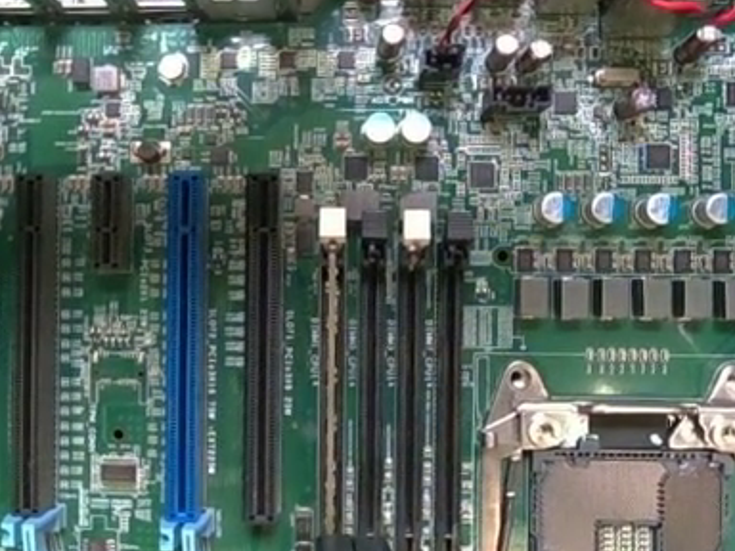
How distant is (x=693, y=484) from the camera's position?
204 mm

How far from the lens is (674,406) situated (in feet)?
0.669

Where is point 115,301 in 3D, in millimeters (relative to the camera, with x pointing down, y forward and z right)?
(7, 199, -68)

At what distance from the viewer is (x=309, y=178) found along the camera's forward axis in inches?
7.95

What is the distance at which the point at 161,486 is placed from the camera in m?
0.199

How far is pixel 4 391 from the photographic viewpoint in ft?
0.645

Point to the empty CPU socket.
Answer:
(630, 525)

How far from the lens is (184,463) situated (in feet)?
0.632

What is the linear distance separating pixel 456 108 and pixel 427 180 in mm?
21

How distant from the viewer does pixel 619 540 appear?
0.667 feet

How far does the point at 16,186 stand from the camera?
19.1 centimetres

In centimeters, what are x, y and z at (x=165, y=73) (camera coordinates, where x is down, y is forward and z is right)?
(-5.5, 19.9, -5.5)

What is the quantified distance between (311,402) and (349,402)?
0.010 metres

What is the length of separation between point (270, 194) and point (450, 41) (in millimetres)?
58

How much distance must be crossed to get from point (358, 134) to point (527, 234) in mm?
52
